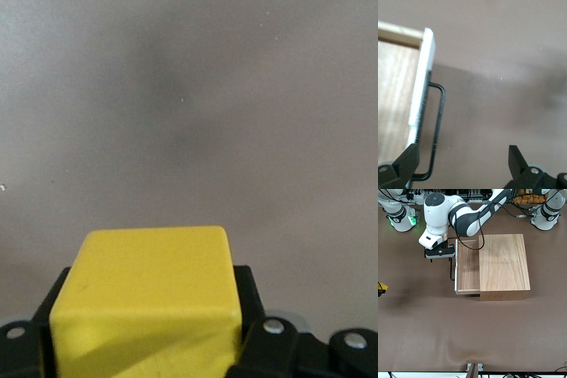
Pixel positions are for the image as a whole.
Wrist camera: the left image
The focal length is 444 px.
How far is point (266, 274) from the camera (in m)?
0.417
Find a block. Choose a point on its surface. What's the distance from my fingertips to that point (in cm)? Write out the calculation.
Where the fingertips would meet: at (156, 285), depth: about 16.4 cm
Block: at (148, 305), depth: about 12.2 cm
Forward = object depth - fingertip depth = 12.2 - 16.4 = -4.2 cm
Right of the fingertips: about 0.0 cm
Down from the fingertips: about -1.0 cm
Distance = sqrt(forward^2 + right^2 + down^2) = sqrt((-4.2)^2 + 0.0^2 + (-1.0)^2) = 4.3 cm
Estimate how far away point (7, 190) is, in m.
0.407
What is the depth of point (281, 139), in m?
0.336
